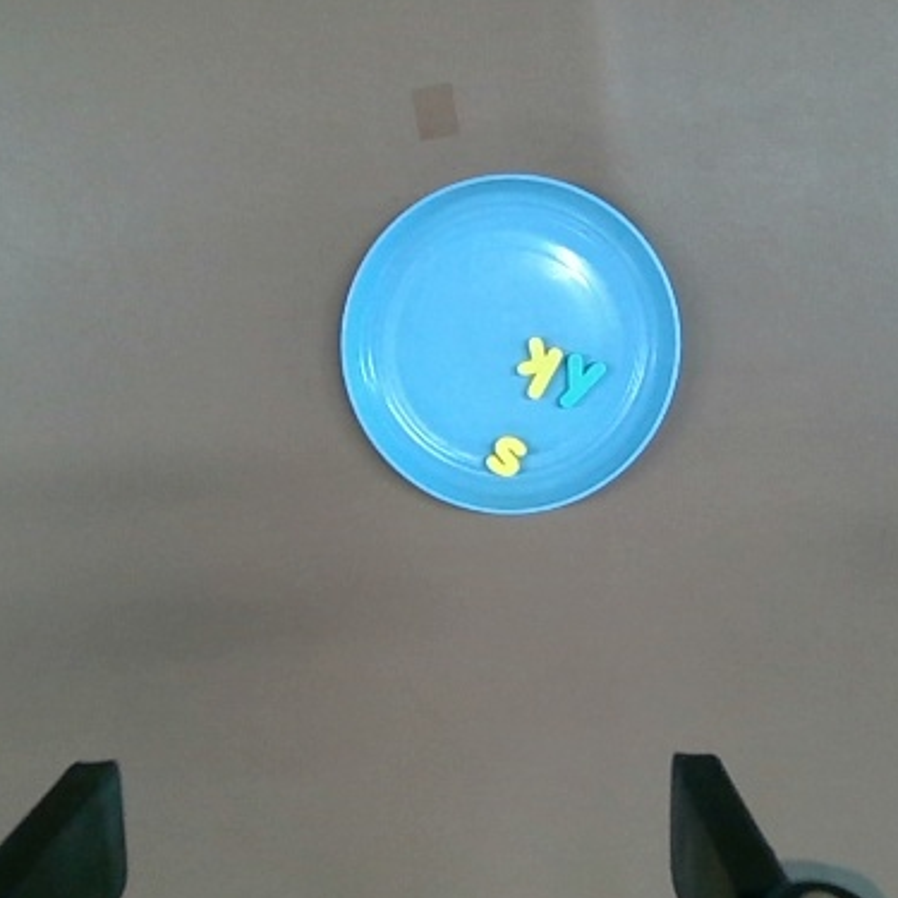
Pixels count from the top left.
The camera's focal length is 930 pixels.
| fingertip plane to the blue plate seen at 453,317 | 40.1 cm |
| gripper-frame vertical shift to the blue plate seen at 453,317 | up by 9.2 cm |
